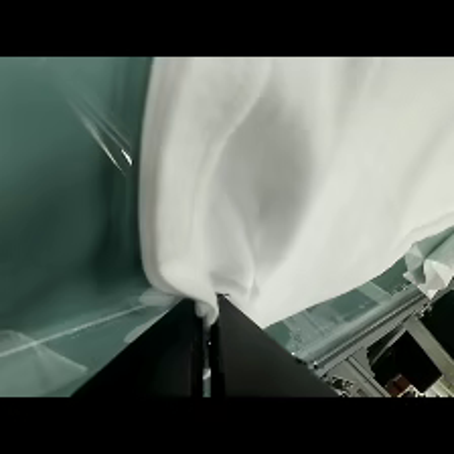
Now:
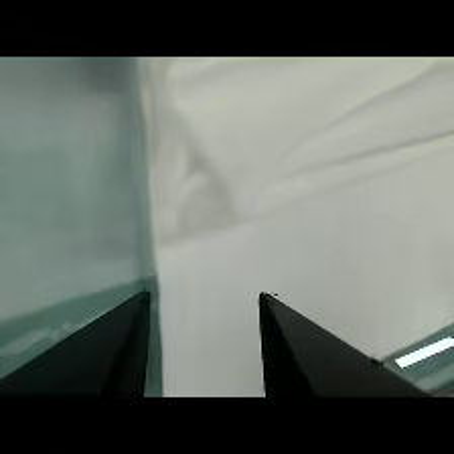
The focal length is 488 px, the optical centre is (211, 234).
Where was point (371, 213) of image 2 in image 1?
out of view
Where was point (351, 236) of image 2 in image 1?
out of view
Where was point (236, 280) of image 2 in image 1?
out of view
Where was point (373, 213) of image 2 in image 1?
out of view
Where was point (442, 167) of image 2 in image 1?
out of view
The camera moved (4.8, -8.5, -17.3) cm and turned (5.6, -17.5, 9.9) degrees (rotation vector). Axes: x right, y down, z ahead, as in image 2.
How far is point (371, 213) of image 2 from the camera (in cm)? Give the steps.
Same point in image 1: out of view, so can't triangulate
Depth ≈ 30.1 cm
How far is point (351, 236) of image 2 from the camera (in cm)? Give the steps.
Same point in image 1: out of view, so can't triangulate
Depth ≈ 30.3 cm
